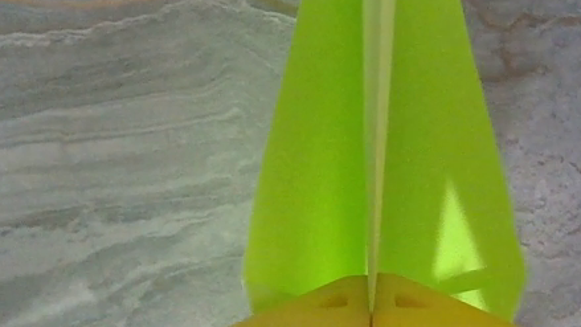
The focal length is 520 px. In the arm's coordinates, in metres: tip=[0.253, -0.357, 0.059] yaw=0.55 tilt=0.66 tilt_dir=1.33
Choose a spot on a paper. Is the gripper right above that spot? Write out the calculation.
Paper: pixel (397, 215)
Spot straight below the gripper: (333, 282)
Offset right in the picture ≈ 0.011 m
Offset up in the picture ≈ 0.014 m
Picture right, in the arm's axes = (cos(yaw), sin(yaw)) = (cos(0.55), sin(0.55)) = (0.853, 0.523)
Picture up, in the arm's axes = (-sin(yaw), cos(yaw)) = (-0.523, 0.853)
Move = offset right × picture right + offset up × picture up = 0.011 × (0.853, 0.523) + 0.014 × (-0.523, 0.853) = (0.002, 0.018) m
Goal = tip + move = (0.253, -0.357) + (0.002, 0.018) = (0.255, -0.339) m
Distance to move = √(0.002² + 0.018²) = 0.018 m
Lined up (within 0.02 m)? 0.018 < 0.02, so yes
